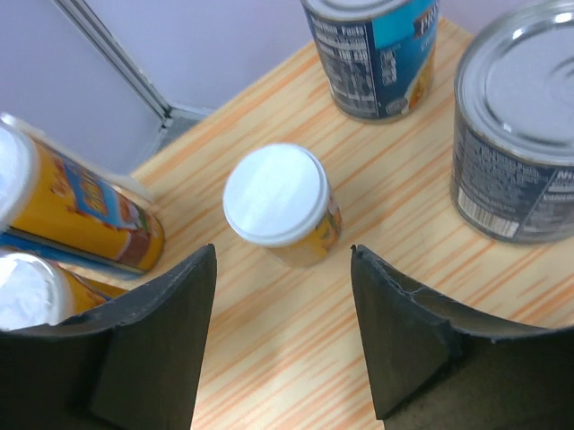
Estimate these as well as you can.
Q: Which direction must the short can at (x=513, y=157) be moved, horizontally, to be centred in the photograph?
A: Left.
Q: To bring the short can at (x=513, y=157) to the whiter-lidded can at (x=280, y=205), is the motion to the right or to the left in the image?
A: Left.
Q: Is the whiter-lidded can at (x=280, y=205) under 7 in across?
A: Yes.
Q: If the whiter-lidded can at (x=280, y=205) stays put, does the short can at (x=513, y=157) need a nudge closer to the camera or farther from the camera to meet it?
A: Farther.
